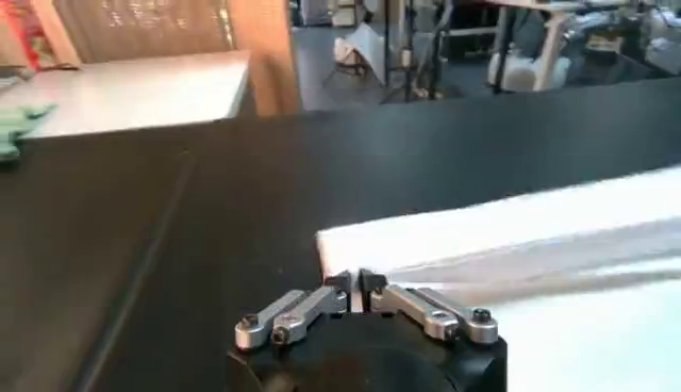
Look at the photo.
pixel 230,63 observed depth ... 0.976 m.
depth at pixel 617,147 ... 0.468 m.
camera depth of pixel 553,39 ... 1.657 m.
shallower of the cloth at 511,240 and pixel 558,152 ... The cloth at 511,240.
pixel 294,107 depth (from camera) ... 1.072 m.
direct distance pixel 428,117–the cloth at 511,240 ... 0.338 m.
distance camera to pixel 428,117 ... 0.579 m.
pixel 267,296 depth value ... 0.293 m.
